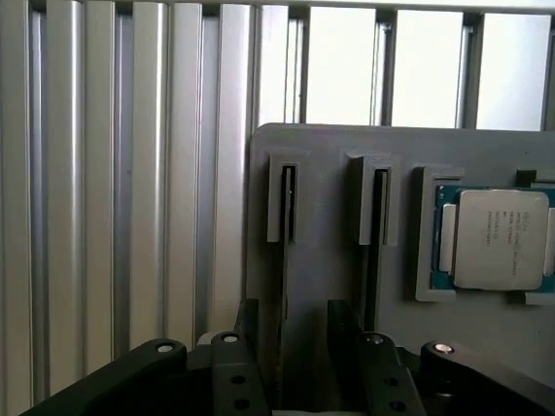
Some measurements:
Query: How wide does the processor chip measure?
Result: It's about 3.8 cm across.
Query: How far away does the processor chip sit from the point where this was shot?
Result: It's about 15.7 cm away.
